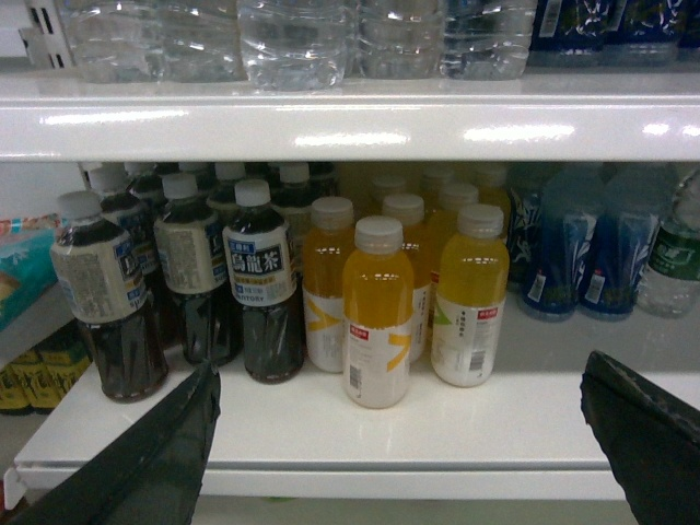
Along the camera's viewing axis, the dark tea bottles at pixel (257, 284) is sixteen inches out.
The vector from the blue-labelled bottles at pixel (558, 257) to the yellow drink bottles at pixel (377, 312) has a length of eleven inches.
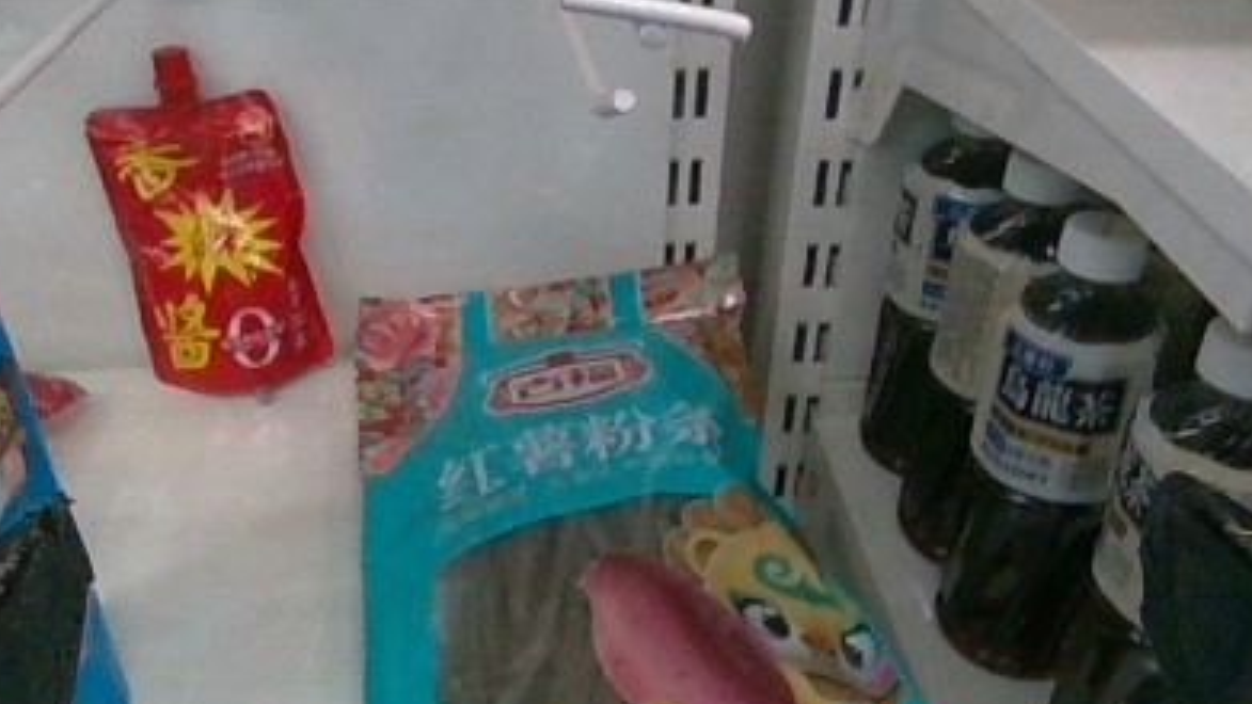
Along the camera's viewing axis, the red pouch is twenty-five inches out.
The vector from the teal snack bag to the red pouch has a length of thirteen inches.
